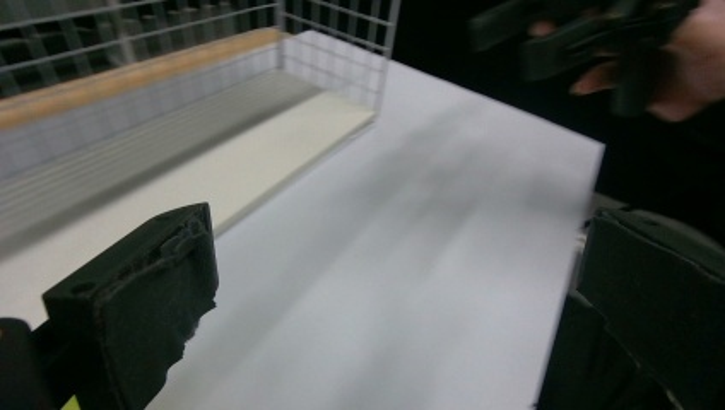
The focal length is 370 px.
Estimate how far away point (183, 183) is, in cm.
31.5
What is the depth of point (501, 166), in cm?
42.5
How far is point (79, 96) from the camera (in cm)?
39.2
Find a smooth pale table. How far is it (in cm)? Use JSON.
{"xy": [411, 282], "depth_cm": 29.0}
